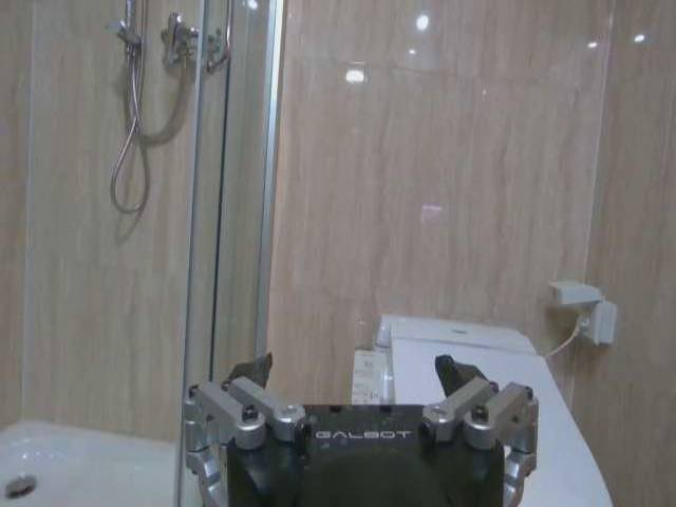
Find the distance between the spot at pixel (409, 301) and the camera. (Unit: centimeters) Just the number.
116.0
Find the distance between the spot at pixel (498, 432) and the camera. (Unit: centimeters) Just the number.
13.7
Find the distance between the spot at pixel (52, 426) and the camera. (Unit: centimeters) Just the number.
119.4
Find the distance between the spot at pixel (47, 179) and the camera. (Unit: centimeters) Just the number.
116.7
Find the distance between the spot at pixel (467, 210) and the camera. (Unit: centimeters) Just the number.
113.9
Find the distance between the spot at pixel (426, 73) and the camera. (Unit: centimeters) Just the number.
113.0
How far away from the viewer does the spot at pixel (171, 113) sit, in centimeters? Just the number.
114.7
